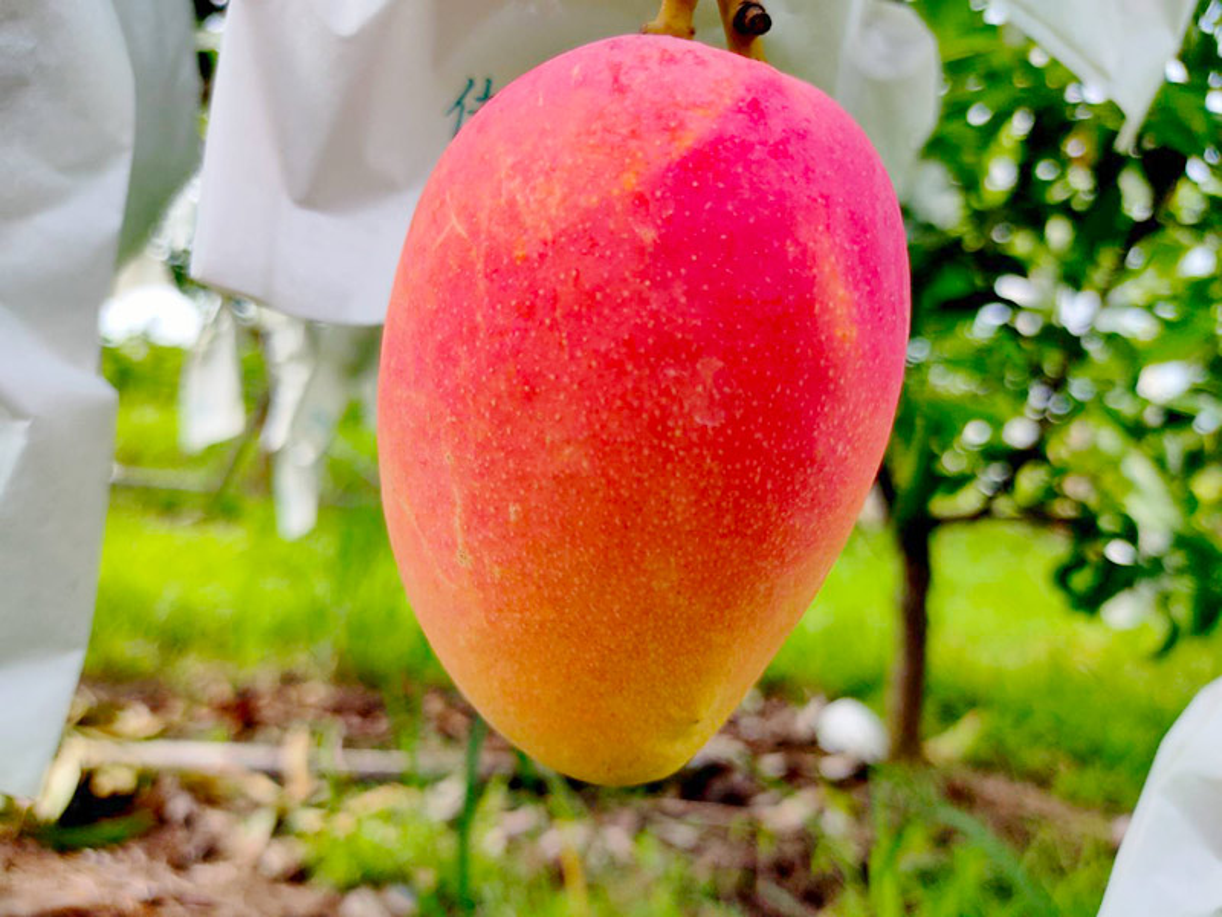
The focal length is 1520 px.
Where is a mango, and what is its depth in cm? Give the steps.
Location: (634, 390)
Endpoints: (561, 769), (701, 48)
Apparent size = sqrt((701 - 561)^2 + (769 - 48)^2) = 734 px
Real size ≈ 12.5 cm
Depth = focal length * real size / apparent size = 1520 * 12.5 / 734 = 25.9 cm
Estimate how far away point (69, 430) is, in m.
0.306
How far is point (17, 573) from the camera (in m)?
0.302
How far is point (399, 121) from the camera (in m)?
0.317
